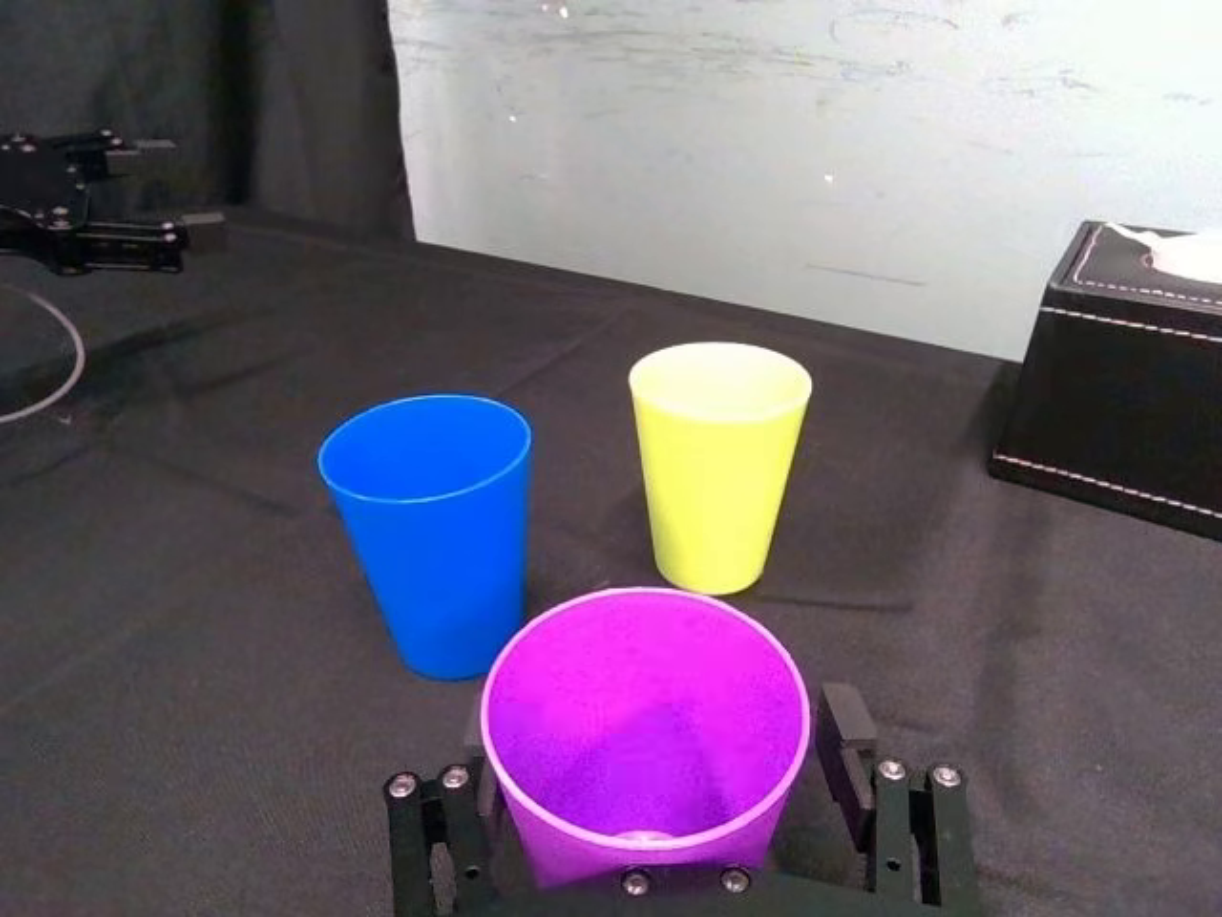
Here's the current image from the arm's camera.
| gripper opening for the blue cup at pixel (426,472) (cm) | 5 |
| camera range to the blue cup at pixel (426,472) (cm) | 27 |
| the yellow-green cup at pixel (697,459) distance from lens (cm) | 25 |
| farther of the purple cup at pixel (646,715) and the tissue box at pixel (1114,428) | tissue box |
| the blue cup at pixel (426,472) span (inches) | 4 |
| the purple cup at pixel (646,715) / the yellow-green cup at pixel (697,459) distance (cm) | 9 |
